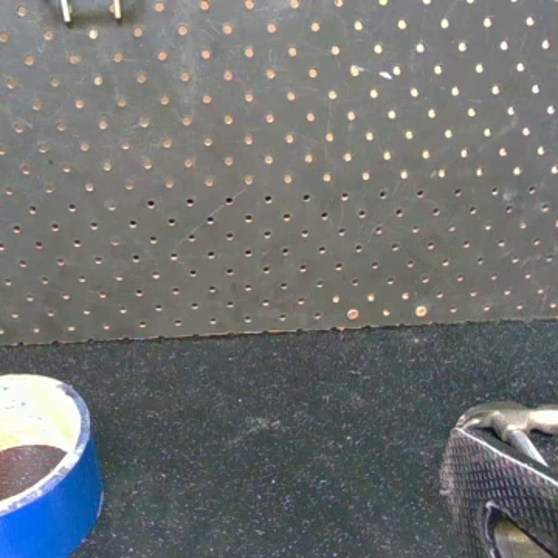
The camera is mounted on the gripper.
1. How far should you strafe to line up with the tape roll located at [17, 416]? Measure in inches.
Left by 4.3 in.
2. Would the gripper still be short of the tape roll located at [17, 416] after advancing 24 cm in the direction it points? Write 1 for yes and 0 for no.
0
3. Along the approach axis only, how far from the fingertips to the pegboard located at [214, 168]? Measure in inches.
Roughly 9.5 in.
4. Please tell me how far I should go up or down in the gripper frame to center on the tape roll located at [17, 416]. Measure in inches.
Down by 5.0 in.
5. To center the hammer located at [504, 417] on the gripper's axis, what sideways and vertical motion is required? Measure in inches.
Right by 6.5 in; down by 5.0 in.
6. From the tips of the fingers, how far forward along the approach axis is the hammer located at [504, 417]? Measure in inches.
Roughly 5.7 in.
